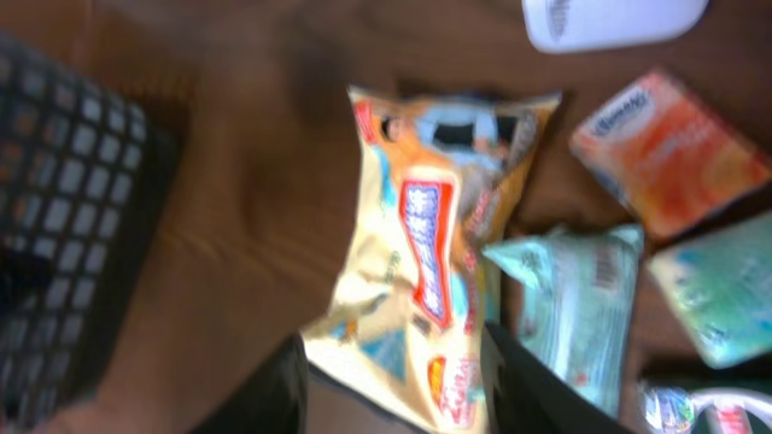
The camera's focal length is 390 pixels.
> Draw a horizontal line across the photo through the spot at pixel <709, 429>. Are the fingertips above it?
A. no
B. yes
B. yes
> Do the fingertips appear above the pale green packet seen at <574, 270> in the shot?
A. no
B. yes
A. no
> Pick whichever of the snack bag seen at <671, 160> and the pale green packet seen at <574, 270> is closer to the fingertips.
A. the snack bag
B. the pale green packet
B. the pale green packet
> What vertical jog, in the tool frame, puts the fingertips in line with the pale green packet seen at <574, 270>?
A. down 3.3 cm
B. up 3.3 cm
A. down 3.3 cm
